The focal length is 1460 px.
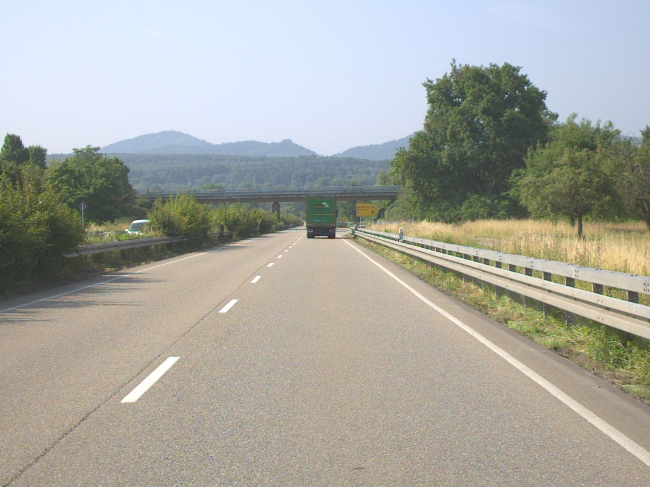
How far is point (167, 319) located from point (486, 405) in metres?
10.5

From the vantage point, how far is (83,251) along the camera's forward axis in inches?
1498

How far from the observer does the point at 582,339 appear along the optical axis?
61.0 feet

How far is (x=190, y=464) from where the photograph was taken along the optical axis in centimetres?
905

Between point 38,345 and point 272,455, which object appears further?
point 38,345

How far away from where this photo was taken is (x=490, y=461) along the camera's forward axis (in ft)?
30.4

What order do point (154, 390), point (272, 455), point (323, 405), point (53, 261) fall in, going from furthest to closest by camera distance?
point (53, 261), point (154, 390), point (323, 405), point (272, 455)

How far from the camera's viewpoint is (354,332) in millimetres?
19559

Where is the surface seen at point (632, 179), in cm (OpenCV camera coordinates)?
(1631, -341, 7759)

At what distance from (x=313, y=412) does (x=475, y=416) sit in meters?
1.28

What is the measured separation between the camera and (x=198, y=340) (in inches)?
720

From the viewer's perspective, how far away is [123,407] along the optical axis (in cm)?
1176

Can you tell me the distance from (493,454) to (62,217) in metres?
27.7

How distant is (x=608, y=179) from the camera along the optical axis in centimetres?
7708

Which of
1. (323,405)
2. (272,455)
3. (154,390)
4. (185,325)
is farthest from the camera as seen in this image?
(185,325)

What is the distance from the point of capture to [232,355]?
16287mm

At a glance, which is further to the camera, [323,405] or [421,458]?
[323,405]

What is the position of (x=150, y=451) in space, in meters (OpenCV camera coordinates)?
(-1.15, 1.36, 9.66)

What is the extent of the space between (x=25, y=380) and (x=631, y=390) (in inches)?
221

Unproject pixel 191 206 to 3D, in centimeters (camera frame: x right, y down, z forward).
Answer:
(-666, -182, 7322)

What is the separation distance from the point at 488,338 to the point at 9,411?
8.58 meters

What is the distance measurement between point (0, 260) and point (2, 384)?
17.9 m
